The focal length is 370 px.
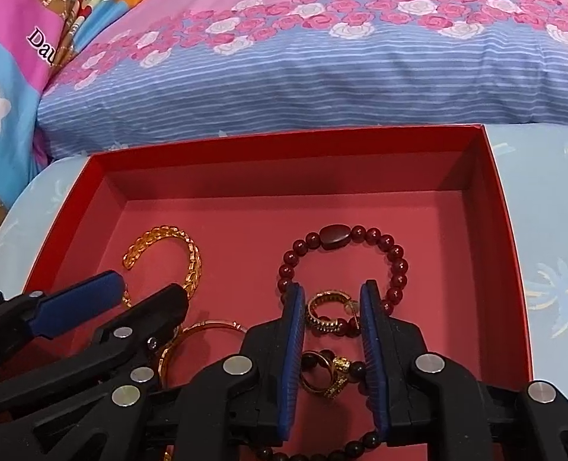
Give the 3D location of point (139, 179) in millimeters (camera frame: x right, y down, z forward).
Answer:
(-98, -33, 234)

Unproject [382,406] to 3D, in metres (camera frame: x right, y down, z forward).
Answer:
(0.020, 0.038, 0.071)

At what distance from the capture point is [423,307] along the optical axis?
160 mm

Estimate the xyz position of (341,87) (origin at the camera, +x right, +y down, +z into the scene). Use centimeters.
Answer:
(4.2, -10.8, 26.2)

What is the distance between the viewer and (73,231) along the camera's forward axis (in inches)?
8.18

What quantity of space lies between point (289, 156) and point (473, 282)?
114mm

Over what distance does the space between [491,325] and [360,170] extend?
10.3 cm

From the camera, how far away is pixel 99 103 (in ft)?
1.091

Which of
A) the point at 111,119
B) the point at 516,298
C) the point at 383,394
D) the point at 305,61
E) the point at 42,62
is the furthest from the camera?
the point at 42,62

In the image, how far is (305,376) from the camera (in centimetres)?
15.8

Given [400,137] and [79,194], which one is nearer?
[400,137]

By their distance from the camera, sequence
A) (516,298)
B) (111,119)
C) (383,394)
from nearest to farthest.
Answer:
(383,394), (516,298), (111,119)

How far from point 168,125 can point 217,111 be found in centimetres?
5.7

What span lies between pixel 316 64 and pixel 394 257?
16.5cm

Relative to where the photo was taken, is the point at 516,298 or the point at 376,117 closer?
the point at 516,298

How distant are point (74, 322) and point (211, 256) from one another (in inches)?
3.54

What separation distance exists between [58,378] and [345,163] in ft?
0.532

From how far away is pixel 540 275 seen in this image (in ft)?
0.488

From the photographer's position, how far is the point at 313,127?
294 mm

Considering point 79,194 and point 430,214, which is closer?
point 430,214

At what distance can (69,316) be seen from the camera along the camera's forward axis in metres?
0.143

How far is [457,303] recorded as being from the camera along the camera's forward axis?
15.6 cm

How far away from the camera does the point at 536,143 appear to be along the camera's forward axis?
19.4 centimetres
